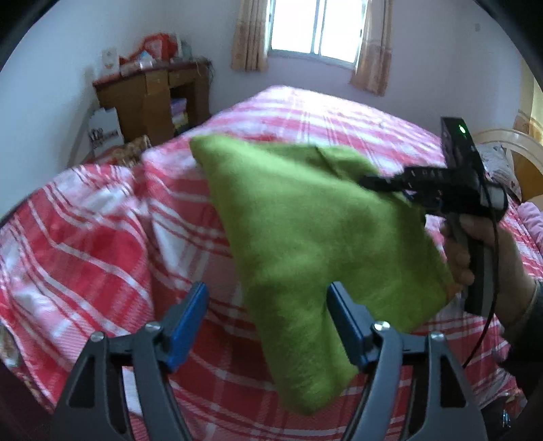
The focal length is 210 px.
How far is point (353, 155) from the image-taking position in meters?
0.231

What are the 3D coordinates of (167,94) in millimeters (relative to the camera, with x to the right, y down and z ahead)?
(-759, -1068, 1230)

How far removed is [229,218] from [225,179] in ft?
0.118

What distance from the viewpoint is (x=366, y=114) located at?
78.1 cm

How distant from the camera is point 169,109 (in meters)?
1.333

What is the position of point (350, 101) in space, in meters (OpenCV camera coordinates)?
(0.548, -0.830, 1.060)

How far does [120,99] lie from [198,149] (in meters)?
1.519

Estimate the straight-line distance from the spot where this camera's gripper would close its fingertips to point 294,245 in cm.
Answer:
3.4

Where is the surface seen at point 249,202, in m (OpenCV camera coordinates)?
(-0.010, -0.019, 0.134)

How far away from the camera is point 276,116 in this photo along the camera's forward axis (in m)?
0.462

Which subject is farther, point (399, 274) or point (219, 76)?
point (219, 76)

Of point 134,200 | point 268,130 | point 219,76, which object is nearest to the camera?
point 134,200

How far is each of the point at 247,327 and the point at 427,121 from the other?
2687 millimetres

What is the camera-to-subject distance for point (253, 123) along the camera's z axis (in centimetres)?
38.9

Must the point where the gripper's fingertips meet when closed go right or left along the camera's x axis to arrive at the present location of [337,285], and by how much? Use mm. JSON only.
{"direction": "right", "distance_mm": 38}

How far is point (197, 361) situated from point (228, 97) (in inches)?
95.51

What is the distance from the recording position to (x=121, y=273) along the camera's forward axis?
123 millimetres

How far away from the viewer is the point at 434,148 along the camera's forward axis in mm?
641

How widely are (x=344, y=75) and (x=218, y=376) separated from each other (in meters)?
2.391

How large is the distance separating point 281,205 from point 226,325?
96 millimetres

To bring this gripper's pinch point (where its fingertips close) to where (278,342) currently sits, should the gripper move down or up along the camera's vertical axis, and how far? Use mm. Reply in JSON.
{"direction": "down", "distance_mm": 23}

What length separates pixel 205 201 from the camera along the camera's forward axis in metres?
0.203

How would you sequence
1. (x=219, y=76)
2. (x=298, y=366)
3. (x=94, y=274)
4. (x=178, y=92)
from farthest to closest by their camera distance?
1. (x=219, y=76)
2. (x=178, y=92)
3. (x=94, y=274)
4. (x=298, y=366)

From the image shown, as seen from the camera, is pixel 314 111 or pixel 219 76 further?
pixel 219 76

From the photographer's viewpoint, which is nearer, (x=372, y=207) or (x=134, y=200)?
(x=372, y=207)

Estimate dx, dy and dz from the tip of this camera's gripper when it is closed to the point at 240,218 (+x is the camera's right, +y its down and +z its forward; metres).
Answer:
(-0.015, -0.043, 0.000)

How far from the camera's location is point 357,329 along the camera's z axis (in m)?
0.070
